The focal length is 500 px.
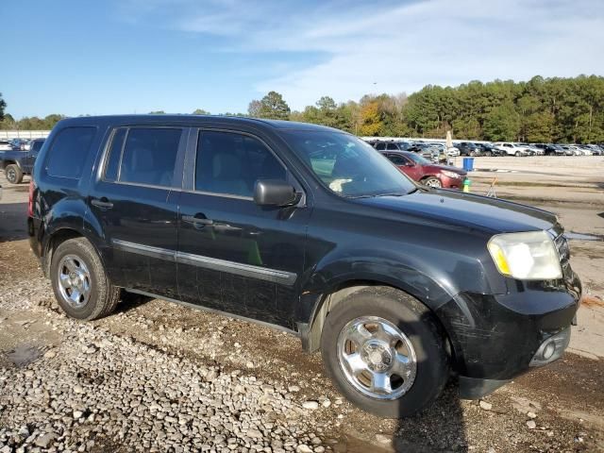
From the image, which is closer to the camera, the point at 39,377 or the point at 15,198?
the point at 39,377

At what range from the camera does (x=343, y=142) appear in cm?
426

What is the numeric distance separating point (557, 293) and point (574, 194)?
17.1 metres

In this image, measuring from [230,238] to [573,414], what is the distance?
2.57 metres

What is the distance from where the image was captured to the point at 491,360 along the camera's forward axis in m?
2.86

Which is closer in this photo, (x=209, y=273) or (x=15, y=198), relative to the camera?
(x=209, y=273)

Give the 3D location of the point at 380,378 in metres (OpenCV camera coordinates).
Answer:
(0.50, 0.97, 3.17)

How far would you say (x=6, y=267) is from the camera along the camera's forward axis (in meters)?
6.77

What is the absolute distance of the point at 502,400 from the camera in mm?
3416

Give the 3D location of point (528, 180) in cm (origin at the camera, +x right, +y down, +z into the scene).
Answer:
(1116, -225, 2453)

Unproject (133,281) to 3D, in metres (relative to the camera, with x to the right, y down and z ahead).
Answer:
(-1.47, 0.48, 4.34)

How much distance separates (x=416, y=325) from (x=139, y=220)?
2.42 m

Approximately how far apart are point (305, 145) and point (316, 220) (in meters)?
0.73

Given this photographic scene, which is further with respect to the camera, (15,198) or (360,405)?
(15,198)

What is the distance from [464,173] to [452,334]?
14721 mm

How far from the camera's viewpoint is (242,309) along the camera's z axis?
12.3ft

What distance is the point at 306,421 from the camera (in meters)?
3.11

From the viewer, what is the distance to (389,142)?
27.0m

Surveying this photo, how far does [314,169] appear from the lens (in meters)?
3.56

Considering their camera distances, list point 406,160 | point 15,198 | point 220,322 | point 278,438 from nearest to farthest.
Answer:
1. point 278,438
2. point 220,322
3. point 15,198
4. point 406,160

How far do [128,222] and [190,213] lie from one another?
71cm

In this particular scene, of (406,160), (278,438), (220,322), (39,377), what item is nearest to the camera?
(278,438)

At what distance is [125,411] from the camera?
3.16 meters
